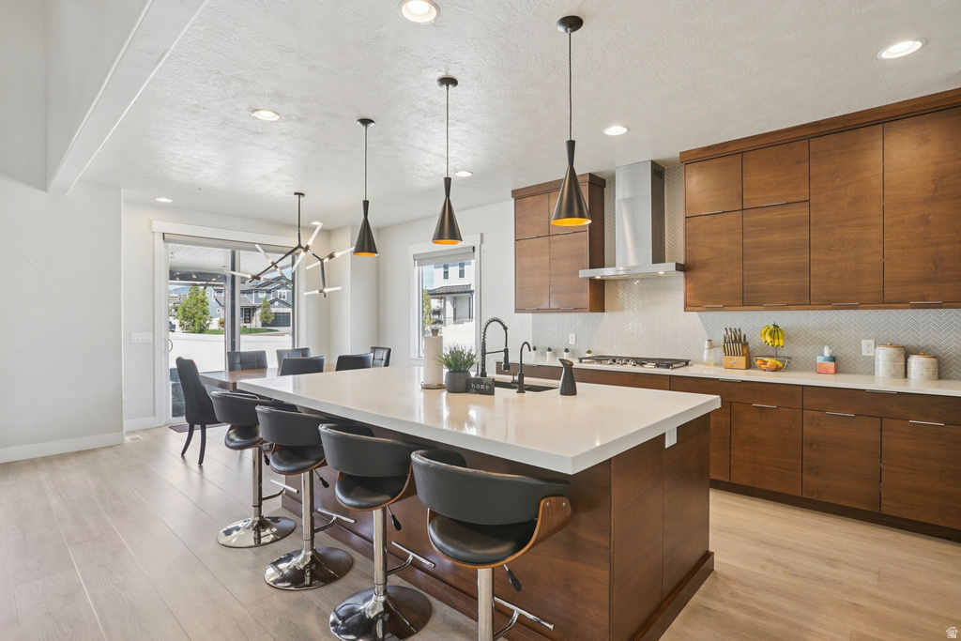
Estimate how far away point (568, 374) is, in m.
2.630
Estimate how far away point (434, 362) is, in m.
2.870
